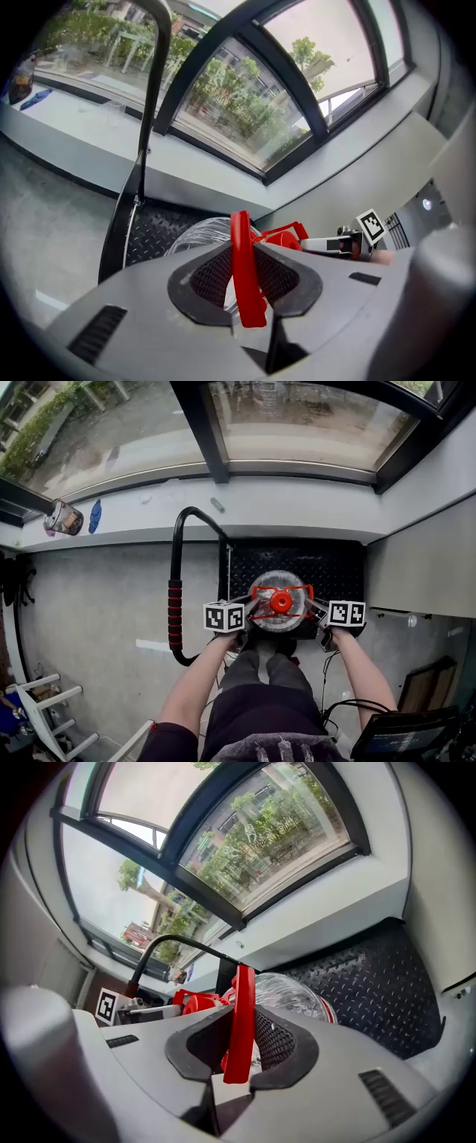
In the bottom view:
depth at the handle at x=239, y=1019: 9 centimeters
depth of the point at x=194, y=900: 62 centimeters
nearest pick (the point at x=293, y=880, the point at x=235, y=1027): the point at x=235, y=1027
